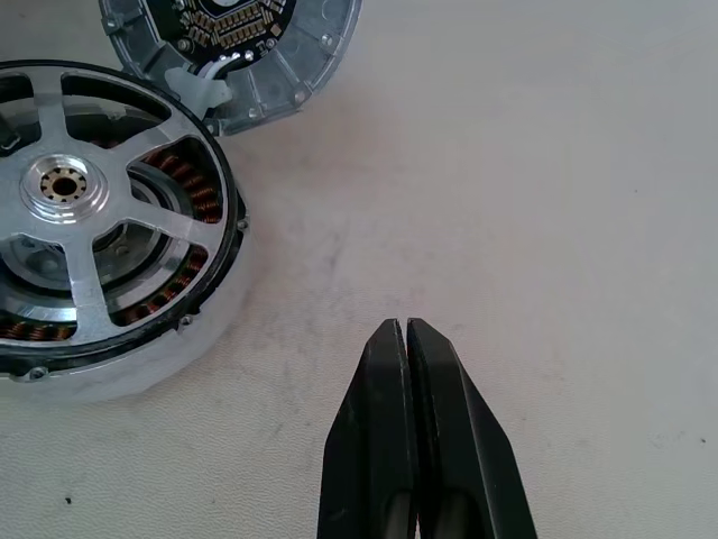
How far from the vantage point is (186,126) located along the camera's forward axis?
0.124 m

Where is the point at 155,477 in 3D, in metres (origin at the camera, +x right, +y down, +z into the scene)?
(-0.052, 0.055, 0.115)

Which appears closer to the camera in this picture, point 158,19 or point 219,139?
point 158,19

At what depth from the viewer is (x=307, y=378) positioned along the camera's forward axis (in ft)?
0.442

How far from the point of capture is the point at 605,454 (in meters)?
0.134

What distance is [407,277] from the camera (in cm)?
15.7

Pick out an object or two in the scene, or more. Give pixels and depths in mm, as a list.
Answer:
- spoked rotor (101, 213): 110 mm
- grey motor housing (169, 348): 114 mm

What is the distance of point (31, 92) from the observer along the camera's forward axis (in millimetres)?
112

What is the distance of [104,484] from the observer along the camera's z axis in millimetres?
113

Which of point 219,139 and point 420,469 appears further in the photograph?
point 219,139

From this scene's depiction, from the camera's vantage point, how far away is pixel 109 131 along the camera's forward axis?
12.4 centimetres

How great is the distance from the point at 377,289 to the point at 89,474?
0.098m

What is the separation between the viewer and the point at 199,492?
115 millimetres

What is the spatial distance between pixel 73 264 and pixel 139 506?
2.49 inches

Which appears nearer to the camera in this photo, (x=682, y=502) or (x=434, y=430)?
(x=434, y=430)

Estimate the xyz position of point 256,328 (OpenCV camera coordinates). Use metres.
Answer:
(-0.031, 0.019, 0.140)

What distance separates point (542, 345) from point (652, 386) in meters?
0.039
